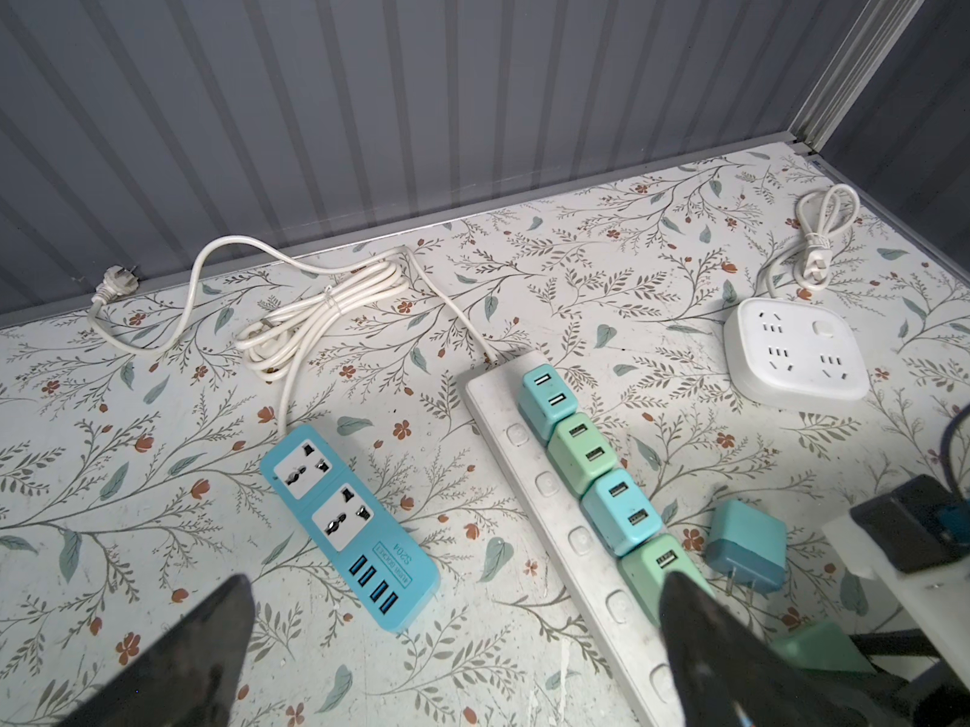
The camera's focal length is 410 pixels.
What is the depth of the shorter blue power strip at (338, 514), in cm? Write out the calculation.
Physical span: about 16.0 cm
Endpoints: (277, 444), (420, 610)
Span in the image = sqrt((420 - 277)^2 + (610 - 444)^2) = 219 px
Distance from the camera = focal length * physical span / span in the image = 410 * 16.0 / 219 = 30.0 cm
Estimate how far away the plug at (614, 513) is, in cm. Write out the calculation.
Physical span: about 4.0 cm
Endpoints: (593, 528), (644, 494)
Span in the image = sqrt((644 - 593)^2 + (528 - 494)^2) = 61 px
Distance from the camera = focal length * physical span / span in the image = 410 * 4.0 / 61 = 26.9 cm
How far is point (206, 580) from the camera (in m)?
0.305
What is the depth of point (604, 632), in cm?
25.7
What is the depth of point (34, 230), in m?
0.419
